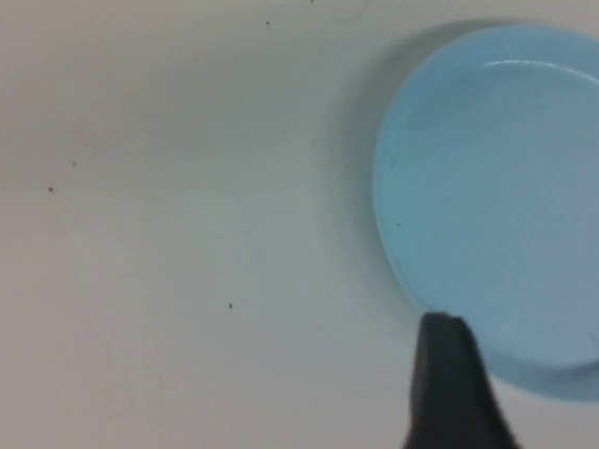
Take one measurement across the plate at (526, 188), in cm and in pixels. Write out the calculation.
True size ≈ 18.2 cm
Edge pixels: (516, 25), (516, 384)
Size in pixels = 384 - 25 = 359 px
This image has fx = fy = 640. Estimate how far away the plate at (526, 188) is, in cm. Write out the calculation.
Distance from the camera = focal length * true size / size in pixels = 640 * 18.2 / 359 = 32.4 cm
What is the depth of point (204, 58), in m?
0.32
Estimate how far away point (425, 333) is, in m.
0.10
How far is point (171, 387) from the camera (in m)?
0.26
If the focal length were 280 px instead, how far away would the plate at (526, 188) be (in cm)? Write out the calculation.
Distance from the camera = focal length * true size / size in pixels = 280 * 18.2 / 359 = 14.2 cm
